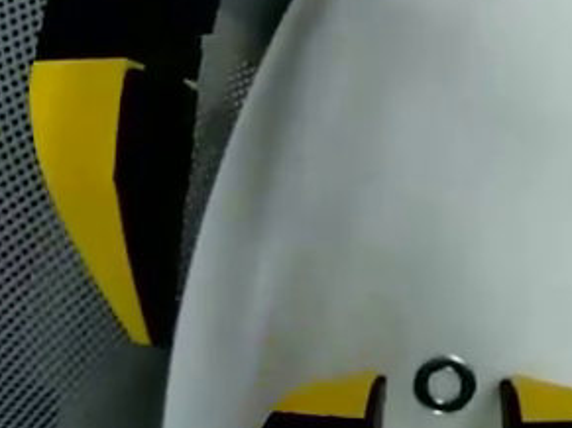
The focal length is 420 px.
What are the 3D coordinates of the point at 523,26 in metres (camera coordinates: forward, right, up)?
(0.128, 0.086, 0.073)

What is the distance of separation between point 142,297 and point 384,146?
0.096 metres

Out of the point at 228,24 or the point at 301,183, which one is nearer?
the point at 301,183

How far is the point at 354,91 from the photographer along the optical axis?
14.5cm

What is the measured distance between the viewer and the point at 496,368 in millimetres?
110

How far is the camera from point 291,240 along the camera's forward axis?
141 millimetres

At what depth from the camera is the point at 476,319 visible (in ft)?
0.378

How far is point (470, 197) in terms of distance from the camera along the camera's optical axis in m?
0.123

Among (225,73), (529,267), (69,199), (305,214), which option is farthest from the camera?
(225,73)

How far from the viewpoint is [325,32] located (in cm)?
15.5

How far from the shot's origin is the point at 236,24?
173 mm

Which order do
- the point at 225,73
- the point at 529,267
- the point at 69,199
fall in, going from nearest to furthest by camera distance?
the point at 69,199, the point at 529,267, the point at 225,73

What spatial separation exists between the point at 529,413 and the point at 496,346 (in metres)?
0.046

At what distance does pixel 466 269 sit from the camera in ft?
0.392

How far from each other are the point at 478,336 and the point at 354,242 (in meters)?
0.050

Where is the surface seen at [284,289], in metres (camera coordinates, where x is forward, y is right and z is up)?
(0.139, -0.001, -0.025)

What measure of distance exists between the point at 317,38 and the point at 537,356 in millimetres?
141

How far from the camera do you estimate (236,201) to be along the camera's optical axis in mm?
152

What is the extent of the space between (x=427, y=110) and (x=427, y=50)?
2.6 centimetres

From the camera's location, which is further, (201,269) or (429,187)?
(201,269)

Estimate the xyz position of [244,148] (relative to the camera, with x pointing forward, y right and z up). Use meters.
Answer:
(0.155, -0.016, 0.024)

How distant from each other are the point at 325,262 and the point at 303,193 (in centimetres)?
2.5

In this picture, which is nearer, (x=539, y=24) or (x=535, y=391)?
(x=535, y=391)
